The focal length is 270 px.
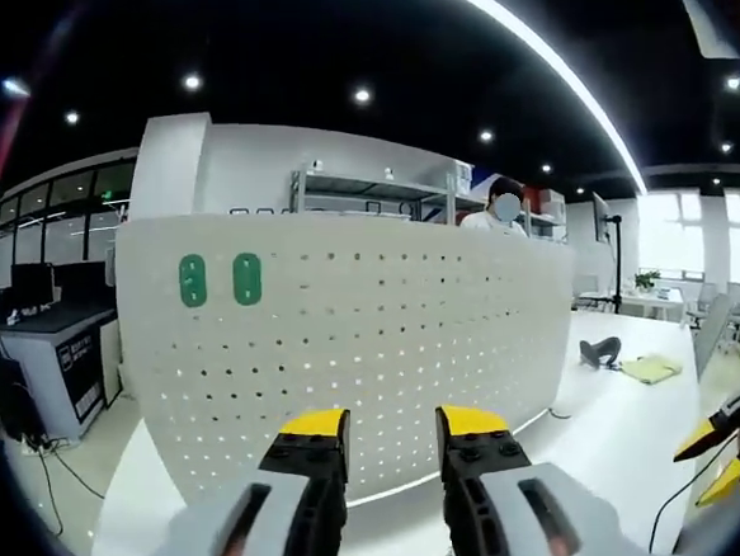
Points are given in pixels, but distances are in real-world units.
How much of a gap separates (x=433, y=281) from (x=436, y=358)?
0.094 metres

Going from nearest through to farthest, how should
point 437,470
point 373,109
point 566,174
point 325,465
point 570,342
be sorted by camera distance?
point 325,465 → point 437,470 → point 570,342 → point 373,109 → point 566,174

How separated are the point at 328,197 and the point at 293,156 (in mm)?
584

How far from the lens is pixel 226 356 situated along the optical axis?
0.696 ft

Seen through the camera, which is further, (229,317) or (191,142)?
(191,142)

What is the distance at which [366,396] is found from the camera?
0.886 feet

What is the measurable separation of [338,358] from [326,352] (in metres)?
0.014

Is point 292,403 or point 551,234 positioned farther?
point 551,234

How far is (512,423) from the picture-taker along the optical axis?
0.393 metres

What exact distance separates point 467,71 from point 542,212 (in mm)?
3167

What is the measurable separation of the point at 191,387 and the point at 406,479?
307 mm

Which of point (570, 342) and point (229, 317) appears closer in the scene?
point (229, 317)

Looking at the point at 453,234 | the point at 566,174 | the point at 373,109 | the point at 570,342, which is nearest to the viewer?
the point at 453,234

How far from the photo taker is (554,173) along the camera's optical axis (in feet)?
12.333

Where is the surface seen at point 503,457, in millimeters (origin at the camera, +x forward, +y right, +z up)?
(57, 38, -52)

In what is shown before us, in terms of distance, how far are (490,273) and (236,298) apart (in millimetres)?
302

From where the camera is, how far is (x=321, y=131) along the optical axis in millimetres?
2633

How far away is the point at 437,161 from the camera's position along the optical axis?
327.9cm

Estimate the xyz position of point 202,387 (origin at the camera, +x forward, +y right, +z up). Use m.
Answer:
(0.202, -0.160, -0.102)

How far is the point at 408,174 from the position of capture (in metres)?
3.094

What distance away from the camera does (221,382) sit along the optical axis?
210 millimetres

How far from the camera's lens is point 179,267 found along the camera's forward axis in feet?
0.629

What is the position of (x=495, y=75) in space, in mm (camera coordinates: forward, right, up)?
(1905, 1218, 2059)
